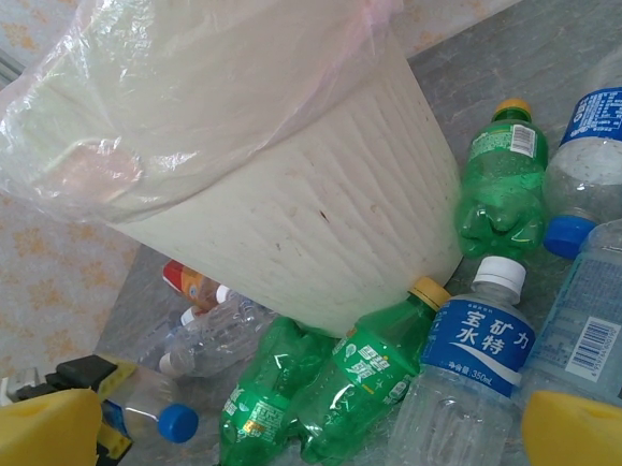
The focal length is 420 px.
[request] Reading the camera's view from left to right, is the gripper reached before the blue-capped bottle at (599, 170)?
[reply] yes
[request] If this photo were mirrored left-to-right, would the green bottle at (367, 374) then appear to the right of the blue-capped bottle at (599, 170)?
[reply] yes
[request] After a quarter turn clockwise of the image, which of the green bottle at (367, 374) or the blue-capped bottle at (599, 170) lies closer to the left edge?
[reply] the green bottle
